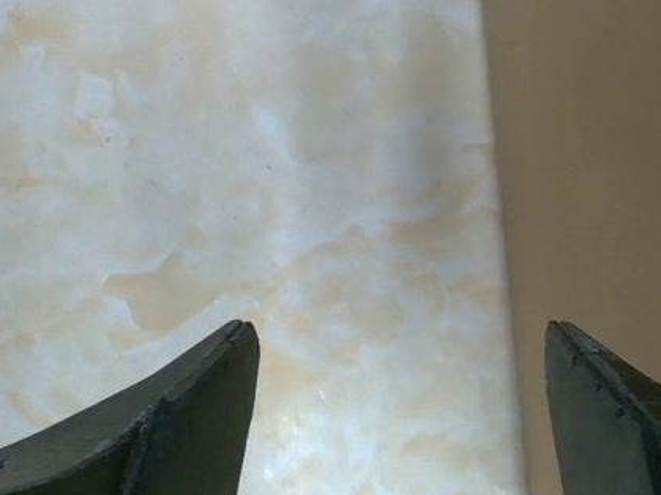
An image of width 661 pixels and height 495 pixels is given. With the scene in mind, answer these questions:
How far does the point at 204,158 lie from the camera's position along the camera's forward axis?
0.887ft

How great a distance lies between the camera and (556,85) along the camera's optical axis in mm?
222

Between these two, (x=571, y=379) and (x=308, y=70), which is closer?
(x=571, y=379)

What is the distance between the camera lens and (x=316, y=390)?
28.1 centimetres

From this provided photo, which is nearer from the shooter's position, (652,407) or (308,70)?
(652,407)

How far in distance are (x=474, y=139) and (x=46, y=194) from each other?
168 millimetres

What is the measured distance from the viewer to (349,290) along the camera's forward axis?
0.279m

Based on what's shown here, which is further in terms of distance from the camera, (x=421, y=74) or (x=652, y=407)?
(x=421, y=74)

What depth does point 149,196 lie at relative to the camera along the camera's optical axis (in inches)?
10.64

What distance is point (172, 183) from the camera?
27.0 centimetres

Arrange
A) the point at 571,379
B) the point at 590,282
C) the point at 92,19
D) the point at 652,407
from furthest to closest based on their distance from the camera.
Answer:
1. the point at 92,19
2. the point at 590,282
3. the point at 571,379
4. the point at 652,407

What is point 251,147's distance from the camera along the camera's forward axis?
271mm

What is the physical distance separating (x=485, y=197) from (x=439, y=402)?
89 mm

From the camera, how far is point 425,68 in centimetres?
27.4

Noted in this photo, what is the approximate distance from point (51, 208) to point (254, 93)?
3.47 inches

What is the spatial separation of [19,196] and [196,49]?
8.6cm

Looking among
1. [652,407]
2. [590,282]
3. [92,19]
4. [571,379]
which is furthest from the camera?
[92,19]

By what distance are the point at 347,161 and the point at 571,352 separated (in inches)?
6.49

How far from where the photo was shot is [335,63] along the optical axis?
0.271 meters

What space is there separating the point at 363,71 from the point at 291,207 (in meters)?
0.061

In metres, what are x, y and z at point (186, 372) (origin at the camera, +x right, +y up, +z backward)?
(-0.023, -0.020, -0.114)

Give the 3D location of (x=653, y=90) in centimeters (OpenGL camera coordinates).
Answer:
(8.5, 4.1, -17.1)

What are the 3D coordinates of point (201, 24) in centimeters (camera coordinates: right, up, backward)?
(-4.9, 8.5, -26.6)
